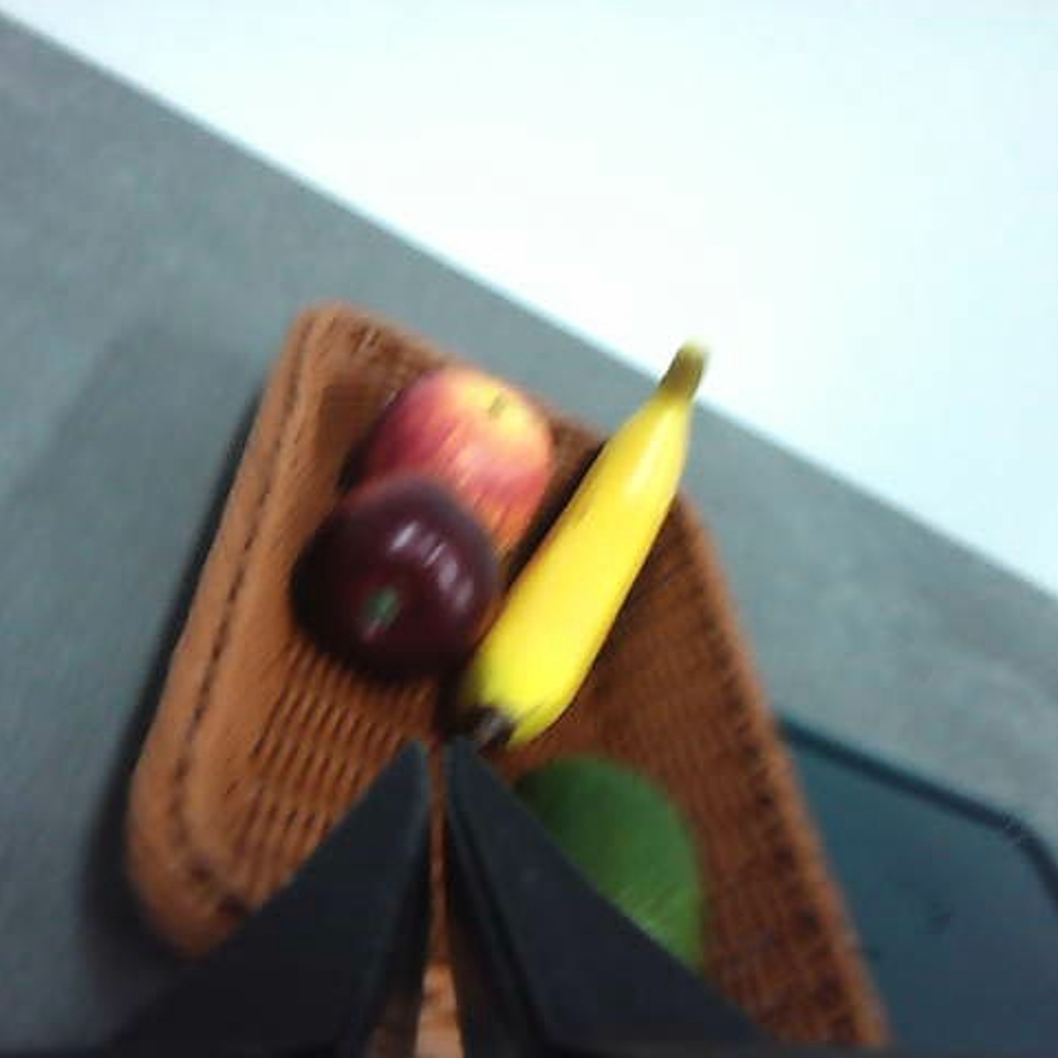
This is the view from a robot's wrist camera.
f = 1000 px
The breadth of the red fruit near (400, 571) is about 60 millimeters.
